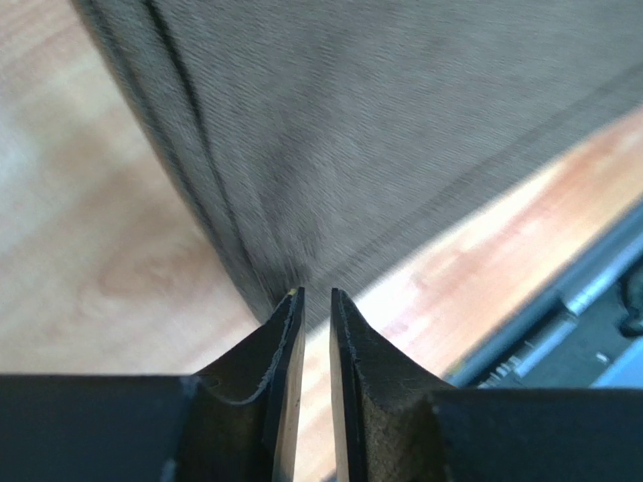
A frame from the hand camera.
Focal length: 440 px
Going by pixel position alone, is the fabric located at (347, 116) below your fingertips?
no

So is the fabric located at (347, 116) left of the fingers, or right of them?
right

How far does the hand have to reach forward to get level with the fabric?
5 cm

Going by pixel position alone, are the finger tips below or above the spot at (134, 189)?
below

